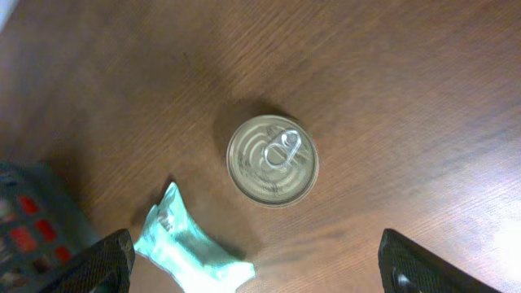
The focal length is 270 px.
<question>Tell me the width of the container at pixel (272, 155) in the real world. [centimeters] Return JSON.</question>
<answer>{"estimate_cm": 7.6}</answer>
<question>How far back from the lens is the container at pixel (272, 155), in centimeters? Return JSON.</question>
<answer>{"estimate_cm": 21.5}</answer>
